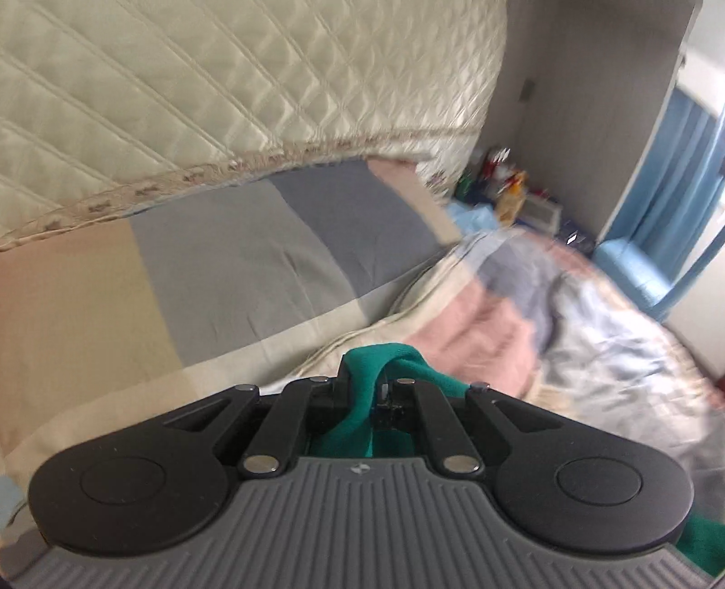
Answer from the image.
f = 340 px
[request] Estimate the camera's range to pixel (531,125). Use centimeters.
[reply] 102.3 centimeters
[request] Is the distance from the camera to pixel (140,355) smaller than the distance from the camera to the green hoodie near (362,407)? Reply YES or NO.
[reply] NO
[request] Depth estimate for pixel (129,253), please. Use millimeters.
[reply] 263 millimeters
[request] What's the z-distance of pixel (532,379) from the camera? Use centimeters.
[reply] 38.2 centimeters
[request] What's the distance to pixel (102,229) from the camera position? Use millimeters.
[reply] 260 millimeters
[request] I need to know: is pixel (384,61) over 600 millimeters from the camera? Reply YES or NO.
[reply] NO
